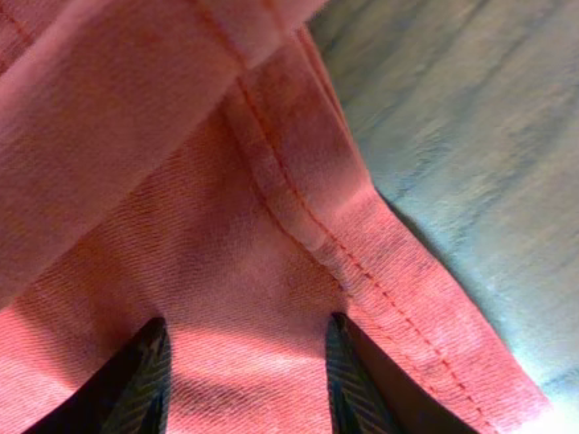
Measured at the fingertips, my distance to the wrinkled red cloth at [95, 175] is 5 cm.
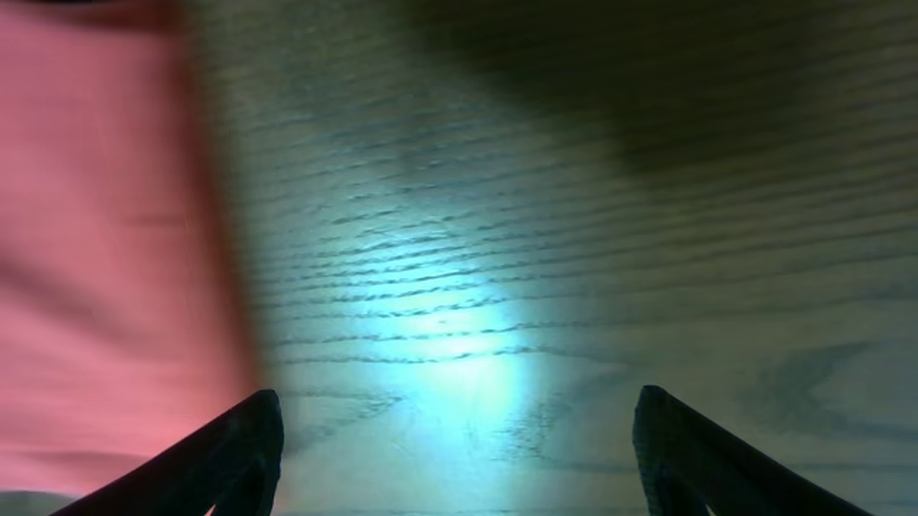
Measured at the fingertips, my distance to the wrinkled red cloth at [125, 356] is 15 cm.
